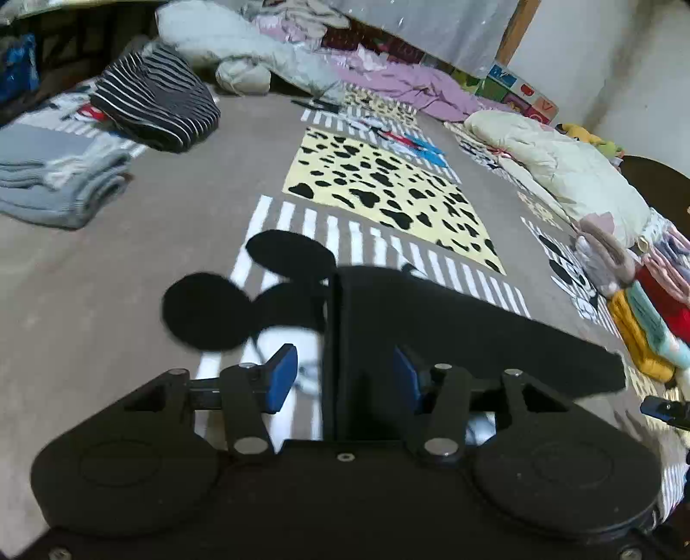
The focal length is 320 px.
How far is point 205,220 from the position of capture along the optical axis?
25.9 cm

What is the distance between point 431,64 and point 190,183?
156.3 centimetres

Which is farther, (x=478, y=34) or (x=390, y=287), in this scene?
(x=478, y=34)

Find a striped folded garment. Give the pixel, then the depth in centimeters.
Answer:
(159,104), 30.8 centimeters

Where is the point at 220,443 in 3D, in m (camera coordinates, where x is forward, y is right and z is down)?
(0.139, -0.064, 0.084)

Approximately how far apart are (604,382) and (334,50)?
1.31 meters

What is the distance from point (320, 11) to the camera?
40.30 inches

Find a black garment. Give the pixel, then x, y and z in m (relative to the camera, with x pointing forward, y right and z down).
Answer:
[431, 319], at (0.260, 0.071, 0.035)

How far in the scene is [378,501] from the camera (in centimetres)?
4.6

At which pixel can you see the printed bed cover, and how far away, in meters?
(129, 267), 0.193 meters

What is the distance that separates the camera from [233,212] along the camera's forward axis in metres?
0.28

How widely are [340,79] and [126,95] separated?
1.922 ft

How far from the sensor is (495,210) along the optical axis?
578 mm

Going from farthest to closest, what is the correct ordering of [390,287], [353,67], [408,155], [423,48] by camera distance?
1. [423,48]
2. [353,67]
3. [408,155]
4. [390,287]

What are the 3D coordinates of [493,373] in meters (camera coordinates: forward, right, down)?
(0.237, 0.121, 0.079)

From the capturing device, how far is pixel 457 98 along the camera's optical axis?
1167mm

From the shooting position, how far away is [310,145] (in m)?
0.46

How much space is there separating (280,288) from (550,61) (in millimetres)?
1992

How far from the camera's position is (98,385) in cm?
13.1
